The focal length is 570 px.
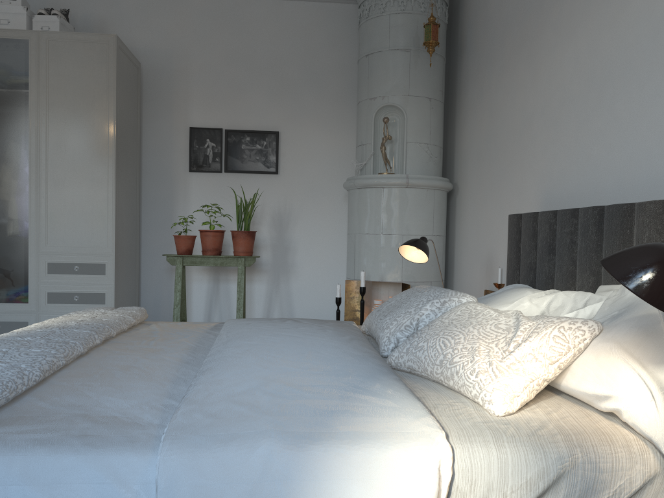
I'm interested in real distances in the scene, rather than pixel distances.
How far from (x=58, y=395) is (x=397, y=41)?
3257 mm

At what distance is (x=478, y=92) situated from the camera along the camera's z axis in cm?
369

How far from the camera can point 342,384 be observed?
1329mm

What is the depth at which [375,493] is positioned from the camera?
1.01m

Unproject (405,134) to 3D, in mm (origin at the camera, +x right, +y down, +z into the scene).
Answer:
(491, -834, 3837)

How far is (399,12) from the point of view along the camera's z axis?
3.81 meters

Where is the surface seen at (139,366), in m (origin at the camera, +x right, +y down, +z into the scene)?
(-0.52, 0.29, 1.56)

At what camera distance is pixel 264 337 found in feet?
5.67

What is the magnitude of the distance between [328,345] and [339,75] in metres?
3.32

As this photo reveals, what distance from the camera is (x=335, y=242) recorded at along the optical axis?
180 inches

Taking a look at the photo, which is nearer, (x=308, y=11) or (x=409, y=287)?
(x=409, y=287)

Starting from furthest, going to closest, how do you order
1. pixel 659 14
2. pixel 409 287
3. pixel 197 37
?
pixel 197 37, pixel 409 287, pixel 659 14

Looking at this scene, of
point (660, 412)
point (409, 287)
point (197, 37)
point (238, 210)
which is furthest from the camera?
point (197, 37)

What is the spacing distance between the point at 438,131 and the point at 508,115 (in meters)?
0.82

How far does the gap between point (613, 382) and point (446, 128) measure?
3414 mm

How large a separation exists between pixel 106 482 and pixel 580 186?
6.91 feet

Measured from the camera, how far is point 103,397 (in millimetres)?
1298

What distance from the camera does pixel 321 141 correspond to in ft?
14.8

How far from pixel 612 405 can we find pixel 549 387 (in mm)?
299

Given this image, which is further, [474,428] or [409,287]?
[409,287]

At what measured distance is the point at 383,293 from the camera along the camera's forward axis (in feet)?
13.4

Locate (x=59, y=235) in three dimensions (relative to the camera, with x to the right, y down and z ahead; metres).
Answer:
(-1.74, -0.15, 3.68)

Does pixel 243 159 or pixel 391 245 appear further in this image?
pixel 243 159
